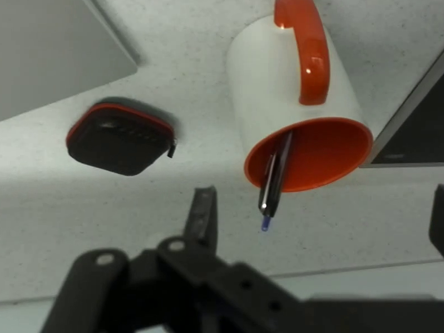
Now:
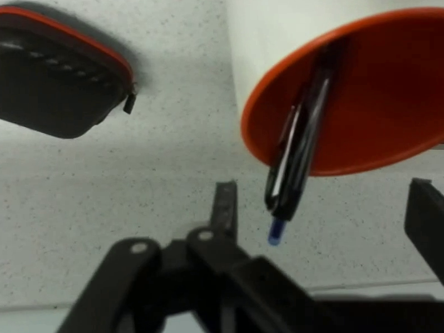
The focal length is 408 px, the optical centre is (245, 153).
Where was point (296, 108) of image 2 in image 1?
[273, 156]
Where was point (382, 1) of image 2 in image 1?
[303, 116]
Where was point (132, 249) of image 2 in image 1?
on the gripper
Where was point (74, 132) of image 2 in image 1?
[135, 171]
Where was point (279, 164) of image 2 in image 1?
[265, 187]
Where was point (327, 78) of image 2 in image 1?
[288, 140]
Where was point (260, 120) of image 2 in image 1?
[254, 165]
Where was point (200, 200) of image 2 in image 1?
hidden
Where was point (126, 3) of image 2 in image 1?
[171, 93]
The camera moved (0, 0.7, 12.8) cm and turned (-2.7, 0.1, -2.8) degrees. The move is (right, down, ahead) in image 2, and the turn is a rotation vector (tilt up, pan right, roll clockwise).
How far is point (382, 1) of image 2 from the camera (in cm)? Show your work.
In image 1: (303, 116)
Lens distortion: small
Corrected for the turn = (303, 116) rotated by (2.7, -0.1, 2.8) degrees = (305, 99)
Disparity in y = 99 - 1 = 98 px
Pixels from centre = 99 - 153 = -54 px
Depth = (focal length × move down - pixels from centre × move ahead) / disparity = (408 × 0.7 - (-54) × 12.8) / 98 = (285.6 - (-691.2)) / 98 = 976.8 / 98 = 10.0 cm
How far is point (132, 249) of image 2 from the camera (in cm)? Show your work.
In image 1: it moves with the camera, so can't triangulate
Depth by eye ≈ 11.1 cm
